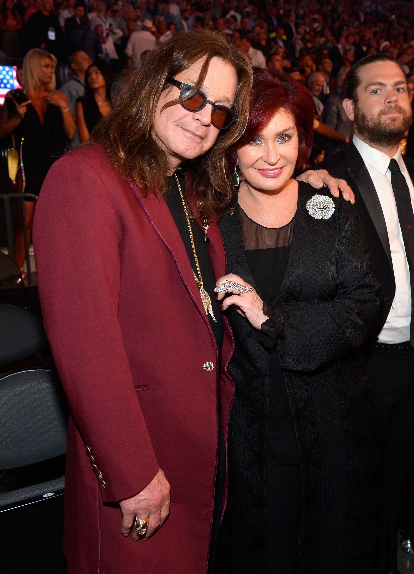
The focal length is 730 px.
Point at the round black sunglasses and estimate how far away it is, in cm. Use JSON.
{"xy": [201, 102], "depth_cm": 122.4}
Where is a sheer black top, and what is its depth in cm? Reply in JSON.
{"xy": [269, 286], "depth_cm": 146.6}
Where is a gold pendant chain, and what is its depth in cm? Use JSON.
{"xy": [198, 281], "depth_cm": 132.2}
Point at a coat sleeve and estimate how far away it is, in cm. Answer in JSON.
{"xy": [90, 321], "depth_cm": 108.6}
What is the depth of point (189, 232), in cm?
133.4
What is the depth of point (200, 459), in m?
1.27
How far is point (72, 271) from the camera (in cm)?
108.4
